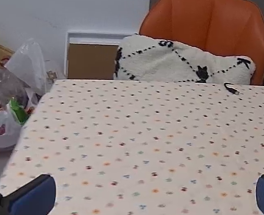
From this vantage point, how far off is the surface at 1,75?

177.3cm

For the surface at 106,78 and the surface at 188,61, whose distance to the camera is larger?

the surface at 106,78

In the actual world, the surface at 106,78 is how far from the surface at 1,75?

65.9cm

Which is farther from the spot the photo was taken from, the surface at 210,206 or the surface at 208,77?

the surface at 208,77

Does the surface at 31,171 lie beyond 89cm of the camera?

no

What is the distance between the camera and the surface at 255,44?

99.0cm

